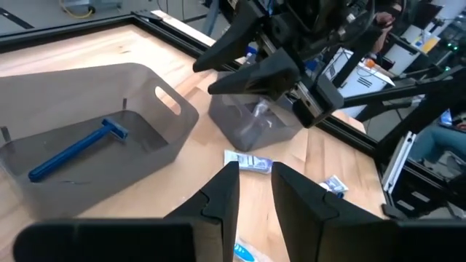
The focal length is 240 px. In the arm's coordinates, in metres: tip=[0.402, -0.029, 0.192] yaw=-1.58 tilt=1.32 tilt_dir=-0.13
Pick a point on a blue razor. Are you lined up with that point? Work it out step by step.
Blue razor: at (76, 148)
Where the gripper would land if lowered vertically: below the image
Gap right in the image ≈ -0.139 m
Gap up in the image ≈ 0.136 m
Image right, in the arm's axes = (cos(yaw), sin(yaw)) = (cos(-1.58), sin(-1.58)) = (-0.009, -1.000)
Image up, in the arm's axes = (-sin(yaw), cos(yaw)) = (1.000, -0.009)
Move = gap right · image right + gap up · image up = -0.139 · (-0.009, -1.000) + 0.136 · (1.000, -0.009) = (0.137, 0.138) m
Goal = tip + move = (0.402, -0.029) + (0.137, 0.138) = (0.539, 0.109) m
Length of the move = √(0.137² + 0.138²) = 0.194 m
Lined up (within 0.02 m)? 0.194 ≥ 0.02, so no
